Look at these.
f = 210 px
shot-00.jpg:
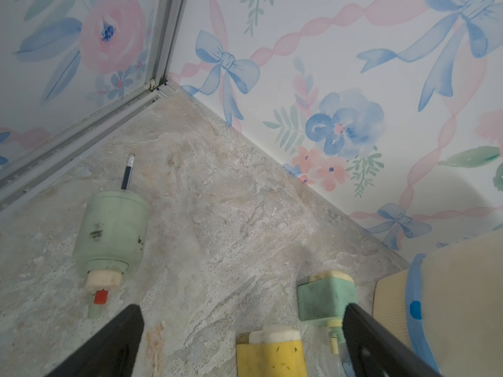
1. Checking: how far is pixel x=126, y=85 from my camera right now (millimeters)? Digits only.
415
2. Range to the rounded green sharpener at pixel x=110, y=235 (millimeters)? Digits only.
175
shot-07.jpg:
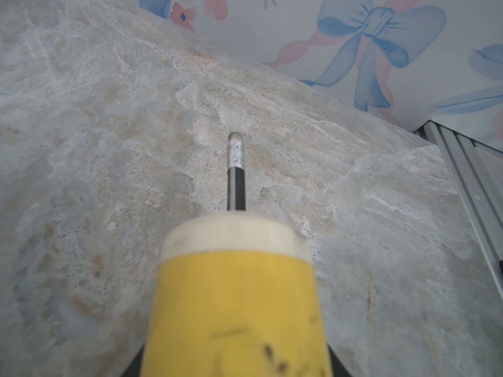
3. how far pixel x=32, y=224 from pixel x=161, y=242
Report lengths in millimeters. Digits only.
71
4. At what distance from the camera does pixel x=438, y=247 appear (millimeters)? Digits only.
206
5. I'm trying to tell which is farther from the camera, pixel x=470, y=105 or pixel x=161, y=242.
pixel x=470, y=105
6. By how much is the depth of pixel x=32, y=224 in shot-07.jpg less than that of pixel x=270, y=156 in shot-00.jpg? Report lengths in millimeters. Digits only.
434
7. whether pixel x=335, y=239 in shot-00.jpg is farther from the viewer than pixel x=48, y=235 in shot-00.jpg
yes
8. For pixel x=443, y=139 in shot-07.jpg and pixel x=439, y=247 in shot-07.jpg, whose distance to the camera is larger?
pixel x=443, y=139 in shot-07.jpg
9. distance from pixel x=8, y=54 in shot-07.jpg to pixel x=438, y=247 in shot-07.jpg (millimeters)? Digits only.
412
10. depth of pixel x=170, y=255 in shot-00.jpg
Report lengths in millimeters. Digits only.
276
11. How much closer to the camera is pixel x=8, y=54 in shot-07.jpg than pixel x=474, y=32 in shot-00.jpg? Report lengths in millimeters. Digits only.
165
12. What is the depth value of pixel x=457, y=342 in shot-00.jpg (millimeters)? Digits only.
302
